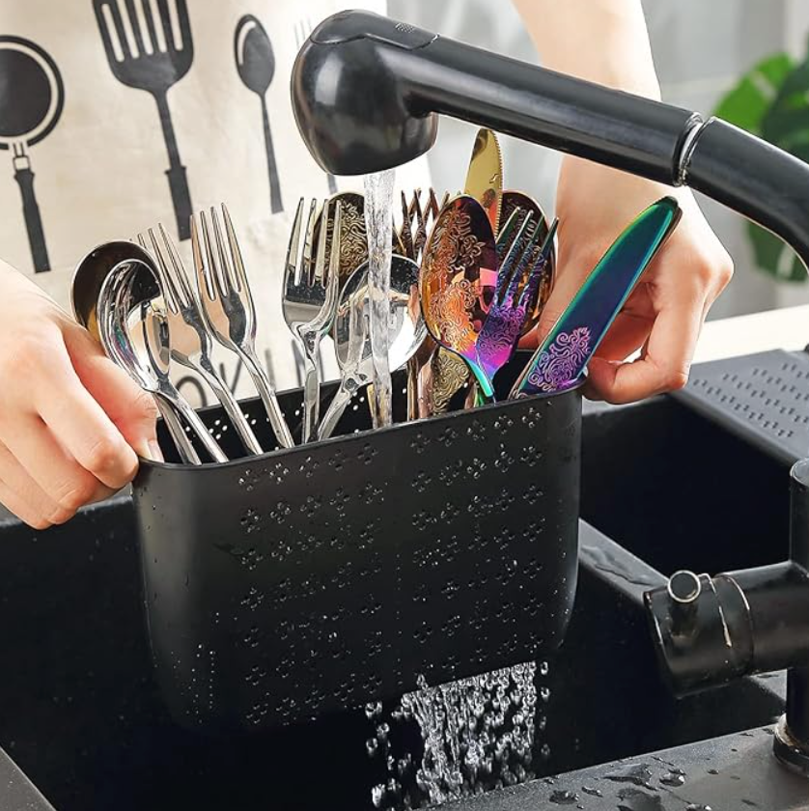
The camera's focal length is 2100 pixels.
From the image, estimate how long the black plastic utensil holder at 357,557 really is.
roughly 19.2 cm

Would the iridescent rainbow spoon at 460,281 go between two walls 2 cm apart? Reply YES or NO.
NO

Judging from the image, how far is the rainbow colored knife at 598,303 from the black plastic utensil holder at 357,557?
roughly 15.3 cm

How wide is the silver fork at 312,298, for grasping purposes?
roughly 2.4 cm

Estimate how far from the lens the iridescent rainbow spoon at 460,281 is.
roughly 93.2 cm

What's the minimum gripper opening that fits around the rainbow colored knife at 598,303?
roughly 1.9 cm

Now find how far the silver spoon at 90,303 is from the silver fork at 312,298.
roughly 10.1 cm

